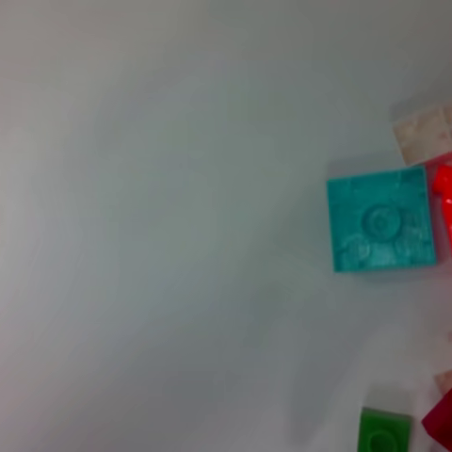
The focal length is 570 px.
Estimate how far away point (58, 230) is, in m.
0.241
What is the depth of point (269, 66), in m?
0.217
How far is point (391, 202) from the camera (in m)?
0.188
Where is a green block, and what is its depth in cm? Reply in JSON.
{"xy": [384, 434], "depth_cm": 18.3}
